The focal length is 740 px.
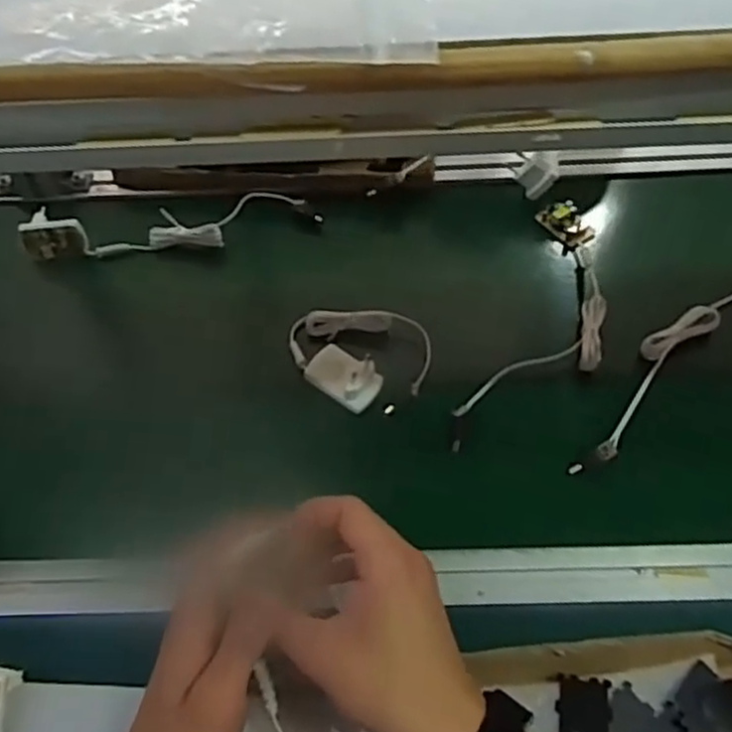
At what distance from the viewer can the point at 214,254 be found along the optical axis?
75.5 cm

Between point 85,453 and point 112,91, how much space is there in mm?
877

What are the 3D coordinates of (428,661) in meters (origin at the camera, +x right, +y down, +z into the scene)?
(0.032, 0.150, 0.376)

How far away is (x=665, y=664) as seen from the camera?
0.482 metres

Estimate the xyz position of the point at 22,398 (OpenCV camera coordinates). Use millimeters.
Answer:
(-455, 43, 975)

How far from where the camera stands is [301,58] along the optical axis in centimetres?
22.5

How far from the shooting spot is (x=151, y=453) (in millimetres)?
1068

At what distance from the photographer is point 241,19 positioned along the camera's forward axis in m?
0.230

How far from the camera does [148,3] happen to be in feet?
0.762

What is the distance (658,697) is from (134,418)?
0.790 meters

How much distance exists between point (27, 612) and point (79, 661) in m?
0.056

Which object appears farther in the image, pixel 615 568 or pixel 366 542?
pixel 615 568

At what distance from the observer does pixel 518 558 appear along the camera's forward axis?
538 millimetres

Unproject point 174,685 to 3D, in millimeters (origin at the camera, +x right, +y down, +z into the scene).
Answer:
(-98, 163, 377)

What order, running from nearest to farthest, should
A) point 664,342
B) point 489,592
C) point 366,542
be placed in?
point 366,542 < point 489,592 < point 664,342

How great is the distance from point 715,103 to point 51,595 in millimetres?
534

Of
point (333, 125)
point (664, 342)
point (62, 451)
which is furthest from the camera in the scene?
point (62, 451)

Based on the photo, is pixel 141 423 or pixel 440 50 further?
pixel 141 423

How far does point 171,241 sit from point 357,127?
516mm

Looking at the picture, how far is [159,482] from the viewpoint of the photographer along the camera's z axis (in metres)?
1.074

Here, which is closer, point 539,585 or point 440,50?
point 440,50

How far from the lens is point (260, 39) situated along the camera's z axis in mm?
228

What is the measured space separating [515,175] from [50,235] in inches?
18.33
